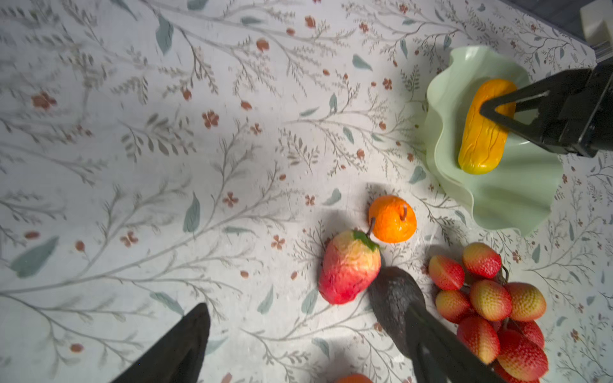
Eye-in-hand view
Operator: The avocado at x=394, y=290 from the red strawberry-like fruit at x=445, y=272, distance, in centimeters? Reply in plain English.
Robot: 8.8cm
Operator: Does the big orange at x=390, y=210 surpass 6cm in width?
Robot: no
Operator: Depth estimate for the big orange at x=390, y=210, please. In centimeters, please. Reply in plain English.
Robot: It's 22.6cm away.
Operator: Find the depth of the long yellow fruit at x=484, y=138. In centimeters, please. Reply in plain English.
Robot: Its depth is about 28.0cm.
